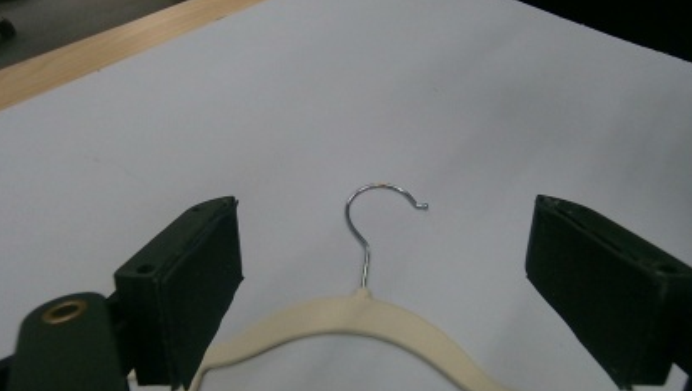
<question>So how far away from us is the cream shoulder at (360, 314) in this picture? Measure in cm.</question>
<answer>about 19.1 centimetres</answer>
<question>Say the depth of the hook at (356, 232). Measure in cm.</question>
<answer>about 22.3 centimetres</answer>
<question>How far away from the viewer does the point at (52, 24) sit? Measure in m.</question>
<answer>about 1.447 metres</answer>
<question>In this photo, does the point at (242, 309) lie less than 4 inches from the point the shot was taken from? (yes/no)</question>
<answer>no</answer>
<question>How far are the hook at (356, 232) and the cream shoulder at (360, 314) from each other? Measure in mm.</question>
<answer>about 51 millimetres</answer>
